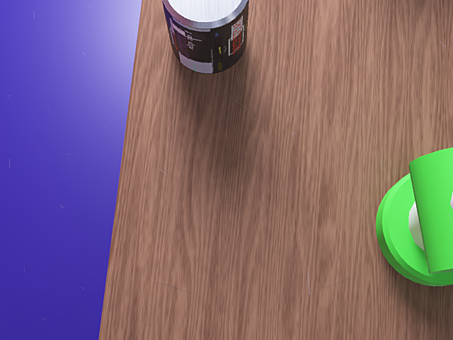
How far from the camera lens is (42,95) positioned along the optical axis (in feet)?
4.325

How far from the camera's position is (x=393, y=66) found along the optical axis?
0.660 m

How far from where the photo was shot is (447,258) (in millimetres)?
493

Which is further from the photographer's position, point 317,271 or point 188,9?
point 317,271

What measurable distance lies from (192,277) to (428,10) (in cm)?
34.7

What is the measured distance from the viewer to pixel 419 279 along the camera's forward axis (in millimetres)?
588

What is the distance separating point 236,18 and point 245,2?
0.015 m

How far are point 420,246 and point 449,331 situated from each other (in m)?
0.086

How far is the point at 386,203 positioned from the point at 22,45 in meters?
0.960

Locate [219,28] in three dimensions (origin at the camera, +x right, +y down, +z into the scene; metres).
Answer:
(-0.006, -0.116, 0.560)

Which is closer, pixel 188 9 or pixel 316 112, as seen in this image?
pixel 188 9

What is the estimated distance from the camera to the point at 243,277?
61.5 cm

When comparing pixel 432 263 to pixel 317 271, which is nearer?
pixel 432 263

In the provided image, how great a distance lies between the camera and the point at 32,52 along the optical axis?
133.8 centimetres

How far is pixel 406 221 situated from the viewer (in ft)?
1.939

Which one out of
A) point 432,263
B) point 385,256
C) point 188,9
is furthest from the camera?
point 385,256

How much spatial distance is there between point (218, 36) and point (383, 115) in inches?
7.22

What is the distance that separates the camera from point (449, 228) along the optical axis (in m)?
0.493

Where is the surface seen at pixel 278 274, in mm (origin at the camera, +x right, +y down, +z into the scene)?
(47, 94, 616)

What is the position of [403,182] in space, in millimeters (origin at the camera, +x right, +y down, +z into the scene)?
(155, 11, 600)

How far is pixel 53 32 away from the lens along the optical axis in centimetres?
134.7

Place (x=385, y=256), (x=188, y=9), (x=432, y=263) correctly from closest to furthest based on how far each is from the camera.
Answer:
1. (x=432, y=263)
2. (x=188, y=9)
3. (x=385, y=256)

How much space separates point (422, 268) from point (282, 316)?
12.9cm
